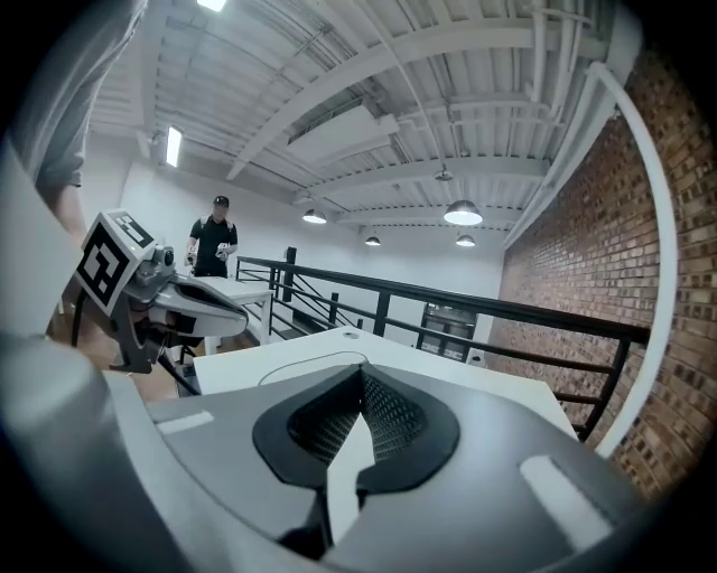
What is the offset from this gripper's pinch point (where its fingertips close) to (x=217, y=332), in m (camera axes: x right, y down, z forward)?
(-0.135, -0.003, 0.027)

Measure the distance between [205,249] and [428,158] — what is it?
3.271 m

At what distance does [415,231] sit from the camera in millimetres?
5625

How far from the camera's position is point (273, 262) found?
5.667 ft

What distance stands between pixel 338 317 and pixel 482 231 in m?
5.269

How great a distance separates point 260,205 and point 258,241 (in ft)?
2.923

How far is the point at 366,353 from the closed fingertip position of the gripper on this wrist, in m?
0.447

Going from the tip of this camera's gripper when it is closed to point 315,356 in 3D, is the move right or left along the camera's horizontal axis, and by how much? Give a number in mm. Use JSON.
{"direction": "left", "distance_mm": 122}

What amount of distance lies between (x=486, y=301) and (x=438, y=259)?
5.049 m

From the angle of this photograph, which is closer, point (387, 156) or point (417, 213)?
point (387, 156)

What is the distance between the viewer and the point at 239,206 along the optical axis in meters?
3.173

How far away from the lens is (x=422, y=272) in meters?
5.455

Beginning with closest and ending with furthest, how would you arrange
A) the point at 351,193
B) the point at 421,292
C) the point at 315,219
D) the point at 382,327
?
the point at 421,292 → the point at 382,327 → the point at 315,219 → the point at 351,193

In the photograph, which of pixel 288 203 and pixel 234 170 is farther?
pixel 288 203

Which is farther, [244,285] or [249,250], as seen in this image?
[249,250]

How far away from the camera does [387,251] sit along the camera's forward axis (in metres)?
6.106

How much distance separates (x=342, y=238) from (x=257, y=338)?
4630 millimetres

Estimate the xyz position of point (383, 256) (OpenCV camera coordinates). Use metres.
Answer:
(0.839, -0.942, 6.140)

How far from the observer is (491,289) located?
4.378m

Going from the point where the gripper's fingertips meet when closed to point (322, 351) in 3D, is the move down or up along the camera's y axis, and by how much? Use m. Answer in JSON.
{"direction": "down", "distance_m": 0.158}

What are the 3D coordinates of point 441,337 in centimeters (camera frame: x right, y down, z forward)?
(41.2, 28.2, 78.6)

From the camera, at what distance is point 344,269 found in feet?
20.289

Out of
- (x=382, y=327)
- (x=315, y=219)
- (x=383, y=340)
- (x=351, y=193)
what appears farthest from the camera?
(x=351, y=193)

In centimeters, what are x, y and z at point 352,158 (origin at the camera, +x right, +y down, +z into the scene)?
(-15.7, -222.9, 262.1)

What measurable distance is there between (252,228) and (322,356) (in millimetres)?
4235

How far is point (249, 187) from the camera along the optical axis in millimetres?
3233

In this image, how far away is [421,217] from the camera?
4199 mm
